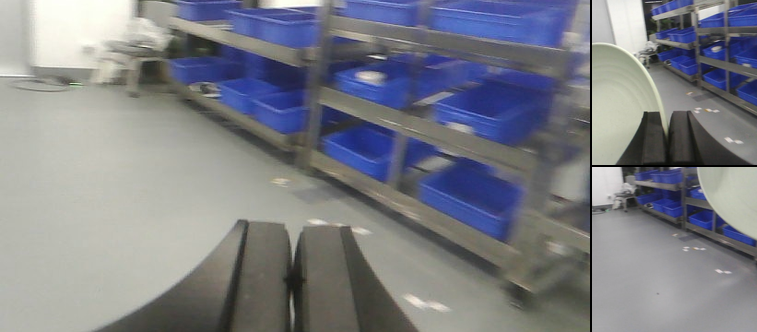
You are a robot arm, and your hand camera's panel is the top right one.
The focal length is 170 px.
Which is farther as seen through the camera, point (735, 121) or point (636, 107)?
point (735, 121)

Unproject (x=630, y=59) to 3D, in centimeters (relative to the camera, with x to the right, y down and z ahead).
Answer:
(-3.8, -2.1, 14.8)

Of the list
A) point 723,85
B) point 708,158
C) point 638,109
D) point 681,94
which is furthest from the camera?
point 681,94

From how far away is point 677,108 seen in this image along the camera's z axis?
2.29m

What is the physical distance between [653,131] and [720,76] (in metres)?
2.51

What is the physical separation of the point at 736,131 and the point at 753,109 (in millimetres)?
312

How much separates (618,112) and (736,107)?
6.896 feet

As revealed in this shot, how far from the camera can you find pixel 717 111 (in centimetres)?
208.0

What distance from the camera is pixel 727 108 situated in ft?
6.84

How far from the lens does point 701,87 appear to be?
263.2 centimetres

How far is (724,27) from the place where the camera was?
1.83 meters

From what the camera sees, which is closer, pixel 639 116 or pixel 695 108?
pixel 639 116

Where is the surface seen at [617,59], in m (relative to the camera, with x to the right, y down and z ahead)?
(-0.054, -0.021, 0.161)

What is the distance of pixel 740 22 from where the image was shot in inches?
64.08

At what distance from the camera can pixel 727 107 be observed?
209.5 cm

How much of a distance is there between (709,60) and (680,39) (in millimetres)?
724

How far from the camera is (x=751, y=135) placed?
161.3 centimetres

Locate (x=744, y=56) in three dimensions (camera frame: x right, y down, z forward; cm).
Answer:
(71.4, -26.4, 180.0)

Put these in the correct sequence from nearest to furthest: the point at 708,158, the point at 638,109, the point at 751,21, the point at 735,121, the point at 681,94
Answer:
the point at 708,158
the point at 638,109
the point at 751,21
the point at 735,121
the point at 681,94

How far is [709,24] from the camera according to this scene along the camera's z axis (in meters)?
2.08

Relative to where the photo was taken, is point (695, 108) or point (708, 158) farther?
point (695, 108)

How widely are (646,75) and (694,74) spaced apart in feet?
8.39
